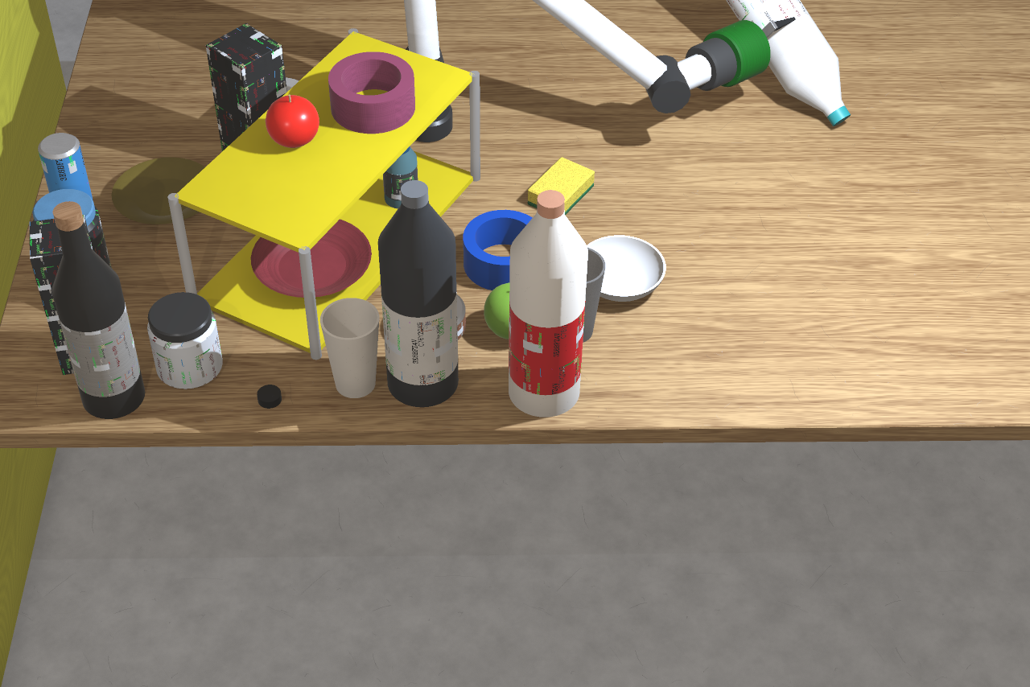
From where the picture was taken, the bottle located at (95,322) is about one hundred eighty-two centimetres away.
Between the bowl located at (628,267) and the point at (228,13), the one that comes first in depth is the bowl located at (628,267).
Along the camera's viewing axis, the point at (593,11) is two hundred fourteen centimetres out.
The point at (953,86) is at a depth of two hundred forty-one centimetres.
The camera's distance to the point at (805,74) comes out to two hundred twenty-nine centimetres.
